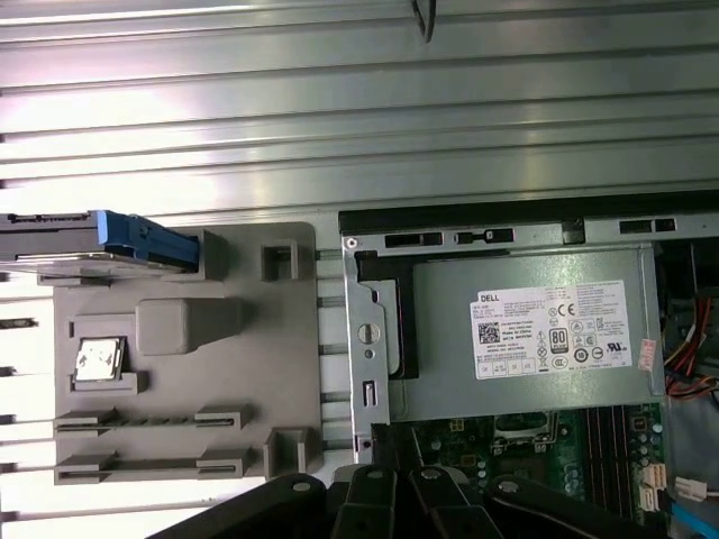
Measured from the camera, the disk at (66, 243) is 8.7 in away.
The z-distance from the camera to the surface at (29, 134) is 14.9 in.
Of the surface at (561, 71) and the surface at (708, 210), nearest the camera position is the surface at (708, 210).
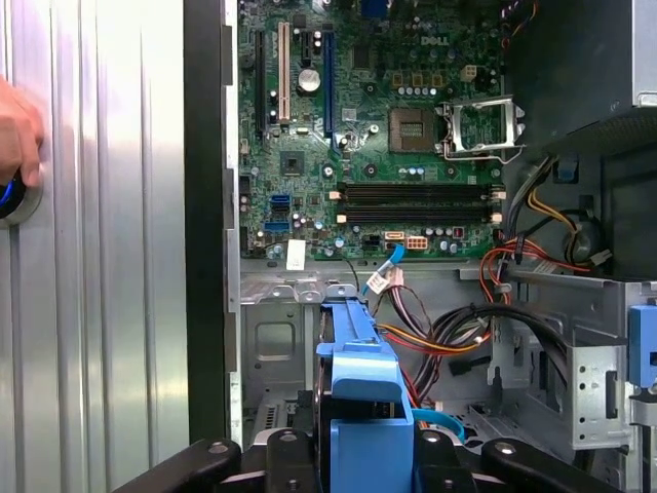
Measured from the camera, the disk at (359, 381) is 4.1 in away.
The z-distance from the camera to the surface at (42, 478) is 14.4 in.
Of the surface at (416, 345) and the surface at (126, 103), nearest the camera position is the surface at (416, 345).
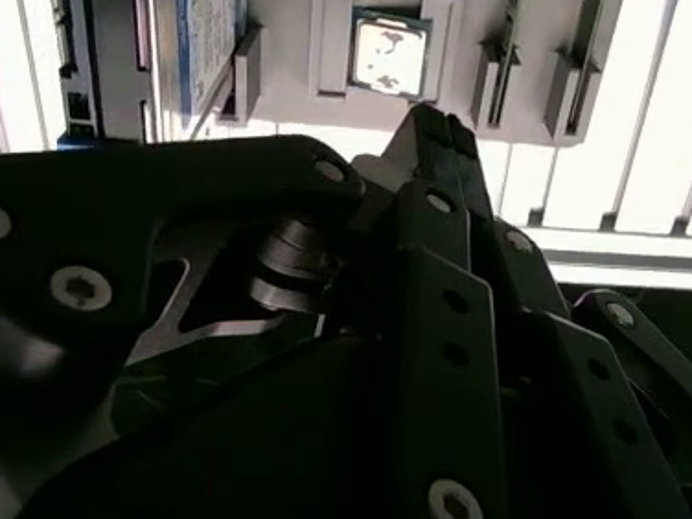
Measured from the camera, the small square chip at (391, 50) is 12.7 in away.
The z-distance from the camera to the surface at (164, 181) is 3.7 in.
Of the surface at (256, 462) and the surface at (262, 107), nearest the camera position is the surface at (256, 462).
